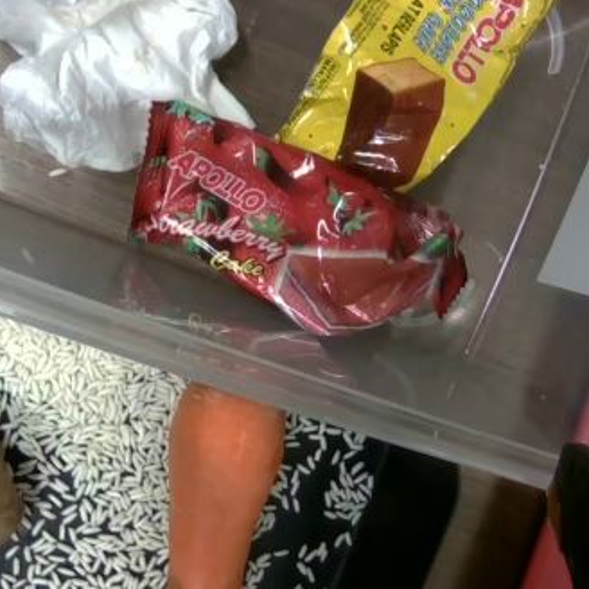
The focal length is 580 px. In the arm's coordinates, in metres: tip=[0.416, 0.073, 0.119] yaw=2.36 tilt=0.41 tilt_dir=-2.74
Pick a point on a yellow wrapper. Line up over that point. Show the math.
Yellow wrapper: pixel (440, 22)
Spot straight below the gripper: (243, 401)
Offset right in the picture: about 0.068 m
Offset up in the picture: about 0.106 m
Picture right, in the arm's axes = (cos(yaw), sin(yaw)) = (cos(2.36), sin(2.36)) = (-0.710, 0.704)
Picture up, in the arm's axes = (-sin(yaw), cos(yaw)) = (-0.704, -0.710)
Move = offset right * picture right + offset up * picture up = 0.068 * (-0.710, 0.704) + 0.106 * (-0.704, -0.710) = (-0.123, -0.027) m
Target = tip + move = (0.416, 0.073) + (-0.123, -0.027) = (0.293, 0.046) m
Length of the move = sqrt((-0.123)^2 + (-0.027)^2) = 0.126 m
Already lined up (within 0.02 m)? 0.126 >= 0.02, so no
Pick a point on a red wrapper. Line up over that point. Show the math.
Red wrapper: pixel (329, 245)
Spot straight below the gripper: (243, 401)
Offset right in the picture: about 0.033 m
Offset up in the picture: about 0.033 m
Picture right, in the arm's axes = (cos(yaw), sin(yaw)) = (cos(2.36), sin(2.36)) = (-0.710, 0.704)
Picture up, in the arm's axes = (-sin(yaw), cos(yaw)) = (-0.704, -0.710)
Move = offset right * picture right + offset up * picture up = 0.033 * (-0.710, 0.704) + 0.033 * (-0.704, -0.710) = (-0.047, 0.000) m
Target = tip + move = (0.416, 0.073) + (-0.047, 0.000) = (0.369, 0.073) m
Length of the move = sqrt((-0.047)^2 + 0.000^2) = 0.047 m
Already lined up (within 0.02 m)? 0.047 >= 0.02, so no
